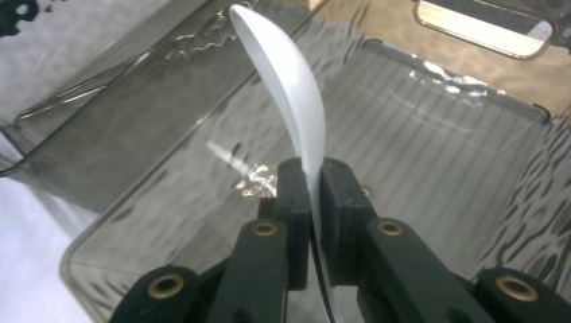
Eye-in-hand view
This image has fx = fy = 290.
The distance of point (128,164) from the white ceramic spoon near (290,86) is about 156 mm.
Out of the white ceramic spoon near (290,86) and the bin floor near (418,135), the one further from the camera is the bin floor.
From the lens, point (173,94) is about 201 mm away.
